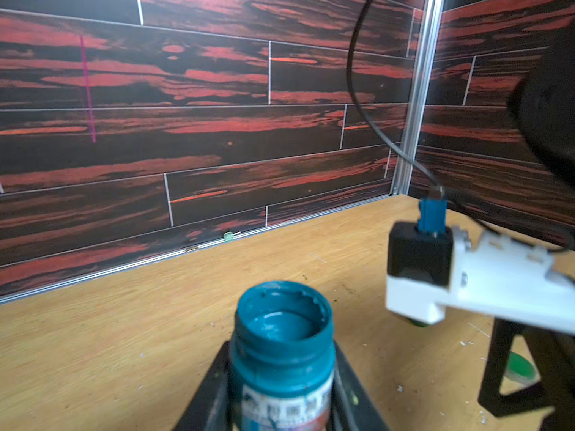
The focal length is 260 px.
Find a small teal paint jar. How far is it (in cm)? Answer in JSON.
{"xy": [264, 351], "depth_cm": 6.4}
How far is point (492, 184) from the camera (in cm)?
65.7
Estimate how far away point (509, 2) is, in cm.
57.6
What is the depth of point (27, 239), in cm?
41.1
